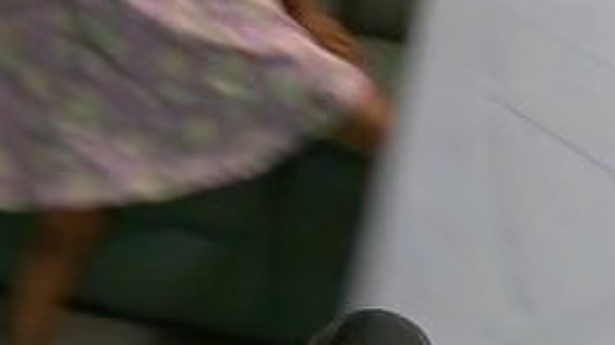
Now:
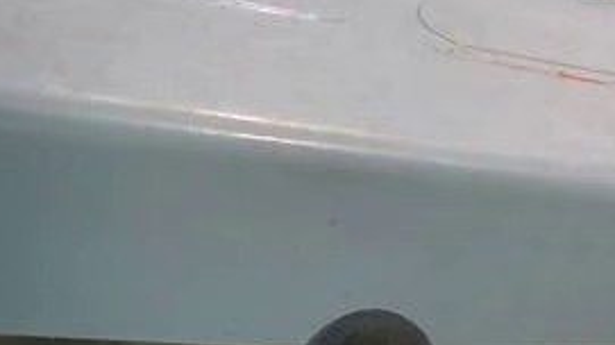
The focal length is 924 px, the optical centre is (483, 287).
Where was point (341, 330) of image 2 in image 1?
on the gripper
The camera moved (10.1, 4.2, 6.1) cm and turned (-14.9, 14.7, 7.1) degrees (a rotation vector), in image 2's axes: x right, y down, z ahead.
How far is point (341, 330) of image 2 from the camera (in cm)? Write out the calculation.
Same point in image 1: it moves with the camera, so can't triangulate
Estimated depth ≈ 10.2 cm
